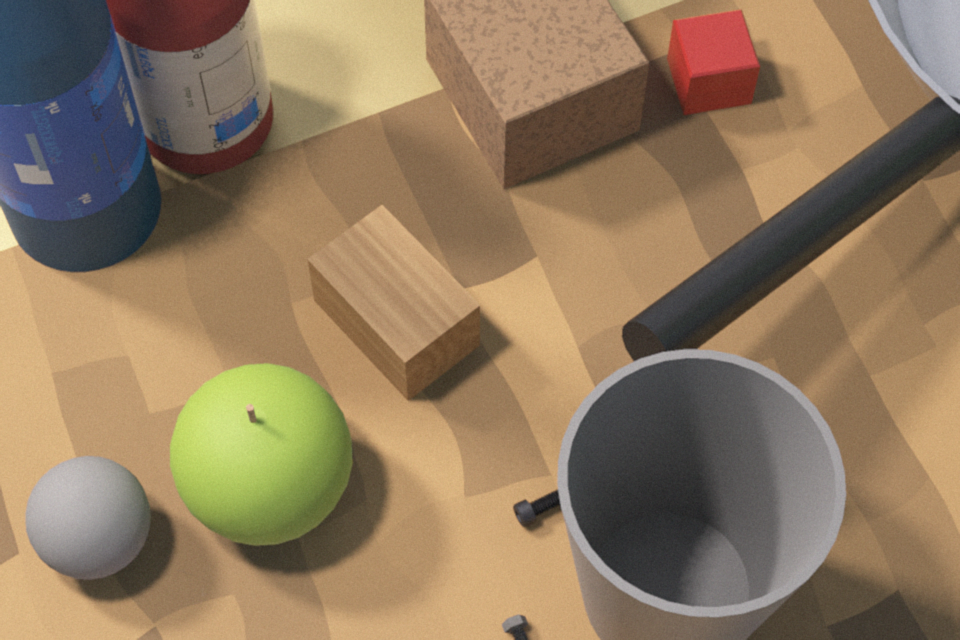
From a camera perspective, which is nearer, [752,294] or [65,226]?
[752,294]

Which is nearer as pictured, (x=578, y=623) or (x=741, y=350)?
(x=578, y=623)

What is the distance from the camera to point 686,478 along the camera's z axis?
0.647 metres

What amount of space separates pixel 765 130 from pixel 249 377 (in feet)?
0.798

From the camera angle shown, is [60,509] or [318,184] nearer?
[60,509]

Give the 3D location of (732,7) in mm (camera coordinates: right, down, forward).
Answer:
(105, -131, 776)

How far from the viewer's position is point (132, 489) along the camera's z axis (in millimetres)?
641

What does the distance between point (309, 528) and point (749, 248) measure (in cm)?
18.1

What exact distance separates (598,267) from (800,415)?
156 mm

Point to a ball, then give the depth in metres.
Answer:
(87, 517), 0.628 metres

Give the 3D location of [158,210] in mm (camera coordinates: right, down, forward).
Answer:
(-126, -43, 727)

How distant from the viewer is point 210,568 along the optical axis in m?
0.663

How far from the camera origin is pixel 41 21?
58.9 cm

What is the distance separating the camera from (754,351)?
70.3 centimetres

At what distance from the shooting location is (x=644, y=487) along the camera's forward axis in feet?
2.133

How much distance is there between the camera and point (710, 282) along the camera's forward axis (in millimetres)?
637

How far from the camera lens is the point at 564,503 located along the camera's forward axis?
22.16 inches

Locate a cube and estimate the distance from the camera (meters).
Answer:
(713, 62), 0.729 meters
